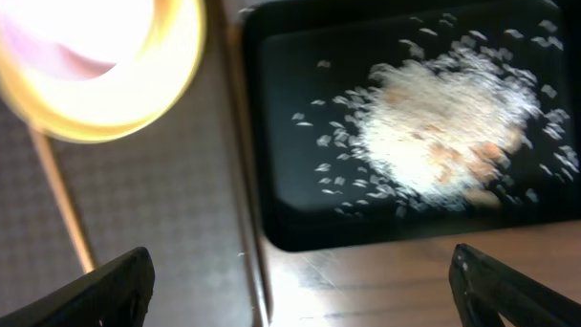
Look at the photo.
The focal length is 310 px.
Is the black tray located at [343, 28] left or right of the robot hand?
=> right
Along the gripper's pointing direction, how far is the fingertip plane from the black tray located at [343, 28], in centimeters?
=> 21.6
